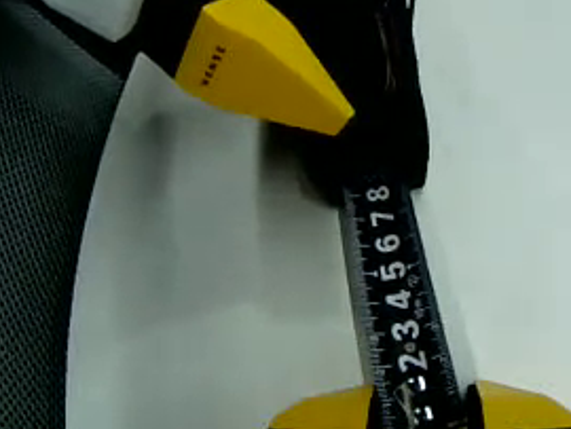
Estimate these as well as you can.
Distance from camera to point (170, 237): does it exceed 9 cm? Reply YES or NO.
YES
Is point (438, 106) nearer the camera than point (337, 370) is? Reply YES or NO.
NO
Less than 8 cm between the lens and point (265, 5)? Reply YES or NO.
NO
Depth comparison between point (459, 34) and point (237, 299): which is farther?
Point (459, 34)
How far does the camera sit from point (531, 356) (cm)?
12 cm
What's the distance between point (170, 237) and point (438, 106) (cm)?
13 cm
